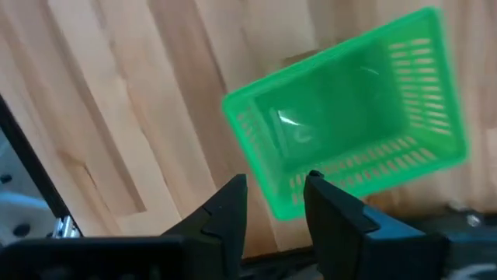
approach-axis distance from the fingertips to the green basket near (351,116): 0.133 m
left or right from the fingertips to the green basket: Right
